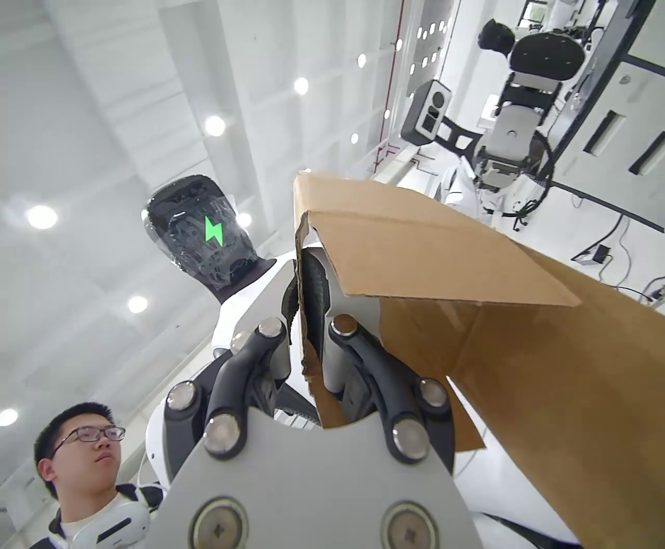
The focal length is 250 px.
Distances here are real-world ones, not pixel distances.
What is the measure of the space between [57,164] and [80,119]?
0.47m

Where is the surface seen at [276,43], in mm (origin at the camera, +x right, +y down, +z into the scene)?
(-595, -3047, 3221)

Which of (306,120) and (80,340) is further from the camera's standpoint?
(306,120)

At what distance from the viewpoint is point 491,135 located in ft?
0.79

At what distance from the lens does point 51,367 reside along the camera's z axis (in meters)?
2.87

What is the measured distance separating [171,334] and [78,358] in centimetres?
119.3

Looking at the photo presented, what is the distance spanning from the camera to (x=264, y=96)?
11.395 ft

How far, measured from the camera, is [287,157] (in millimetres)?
4349

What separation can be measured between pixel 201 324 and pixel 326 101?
468.9cm

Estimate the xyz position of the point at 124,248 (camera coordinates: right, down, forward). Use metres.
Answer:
(-2.414, -0.236, 3.017)

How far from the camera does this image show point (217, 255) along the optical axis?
1.495 ft

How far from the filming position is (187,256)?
440 mm

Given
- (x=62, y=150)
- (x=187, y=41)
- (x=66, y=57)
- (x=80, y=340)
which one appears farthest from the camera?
(x=80, y=340)

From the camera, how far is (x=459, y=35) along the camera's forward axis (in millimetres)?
5268

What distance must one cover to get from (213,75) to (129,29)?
972 mm

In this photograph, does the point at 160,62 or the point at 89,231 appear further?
the point at 89,231

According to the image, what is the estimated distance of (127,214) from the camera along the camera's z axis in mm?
2865

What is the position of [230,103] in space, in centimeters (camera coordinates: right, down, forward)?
(-116.1, -212.0, 313.4)

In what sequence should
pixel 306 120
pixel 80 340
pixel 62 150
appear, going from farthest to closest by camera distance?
pixel 306 120, pixel 80 340, pixel 62 150

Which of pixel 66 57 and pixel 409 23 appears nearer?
pixel 66 57

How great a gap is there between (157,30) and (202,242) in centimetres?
314.8

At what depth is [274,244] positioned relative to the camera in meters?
5.15

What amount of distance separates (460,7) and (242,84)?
5.70m
